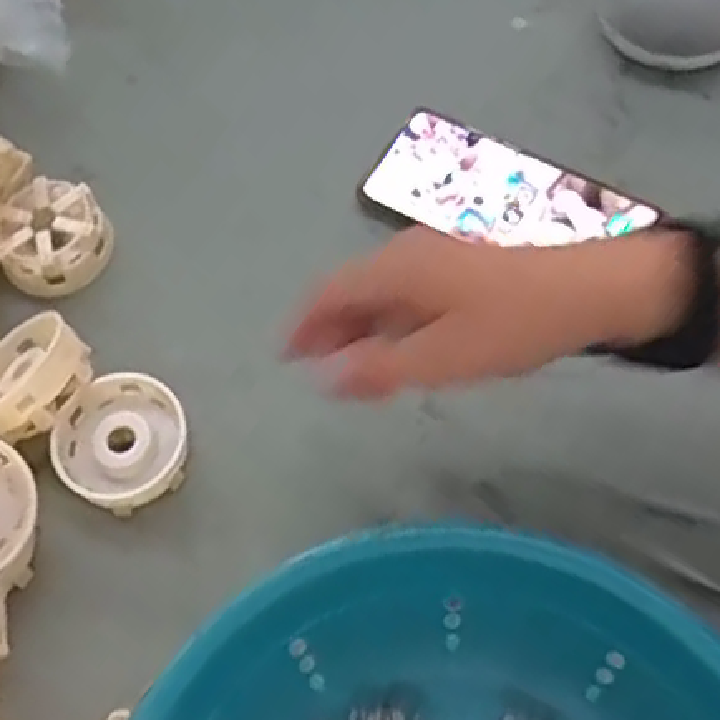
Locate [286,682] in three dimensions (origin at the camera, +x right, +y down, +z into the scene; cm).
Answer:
(-3.3, 14.3, 43.8)

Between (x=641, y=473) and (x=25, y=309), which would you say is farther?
(x=25, y=309)

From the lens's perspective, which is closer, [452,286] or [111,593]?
[452,286]

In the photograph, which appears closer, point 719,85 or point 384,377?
point 384,377

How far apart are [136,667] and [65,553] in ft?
0.230

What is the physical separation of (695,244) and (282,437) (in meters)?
0.237

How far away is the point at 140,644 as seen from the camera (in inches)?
19.16

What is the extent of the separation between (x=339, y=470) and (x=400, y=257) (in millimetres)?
161

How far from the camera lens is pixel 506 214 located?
571 mm

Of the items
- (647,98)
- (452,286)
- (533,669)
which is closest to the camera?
(452,286)

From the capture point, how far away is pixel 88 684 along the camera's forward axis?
48.2 centimetres

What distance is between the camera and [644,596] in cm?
39.1

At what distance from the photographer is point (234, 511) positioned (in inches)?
19.60

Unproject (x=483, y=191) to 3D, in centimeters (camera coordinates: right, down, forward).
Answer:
(7.4, -10.1, 57.9)

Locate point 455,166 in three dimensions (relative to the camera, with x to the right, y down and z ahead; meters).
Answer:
(0.058, -0.118, 0.589)

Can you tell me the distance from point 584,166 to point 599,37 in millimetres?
86

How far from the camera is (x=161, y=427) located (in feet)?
1.668

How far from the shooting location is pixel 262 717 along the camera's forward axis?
16.98 inches

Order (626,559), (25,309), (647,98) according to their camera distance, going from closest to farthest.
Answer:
(626,559), (25,309), (647,98)

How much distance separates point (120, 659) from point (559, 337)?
27.2cm

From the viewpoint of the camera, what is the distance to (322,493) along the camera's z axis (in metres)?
0.500

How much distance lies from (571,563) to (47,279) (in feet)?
1.103

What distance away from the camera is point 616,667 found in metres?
0.417
